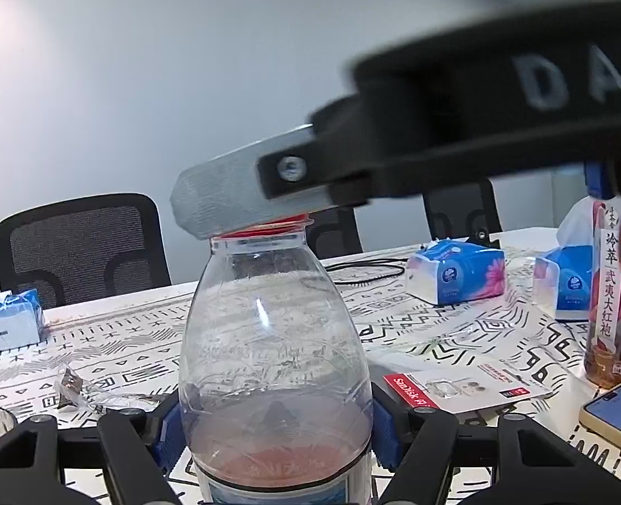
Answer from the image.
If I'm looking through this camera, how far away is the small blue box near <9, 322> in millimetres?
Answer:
About 518 millimetres.
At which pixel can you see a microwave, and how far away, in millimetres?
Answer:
Microwave not found.
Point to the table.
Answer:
<123, 342>
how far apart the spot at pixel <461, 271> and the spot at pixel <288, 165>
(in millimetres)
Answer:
About 561 millimetres.
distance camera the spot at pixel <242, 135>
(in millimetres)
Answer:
About 1817 millimetres.
